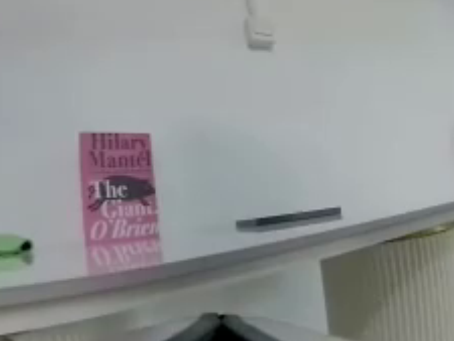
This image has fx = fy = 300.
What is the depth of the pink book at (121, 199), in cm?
64.1
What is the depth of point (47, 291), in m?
0.130
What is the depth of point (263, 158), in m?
0.814
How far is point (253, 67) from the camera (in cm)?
87.6
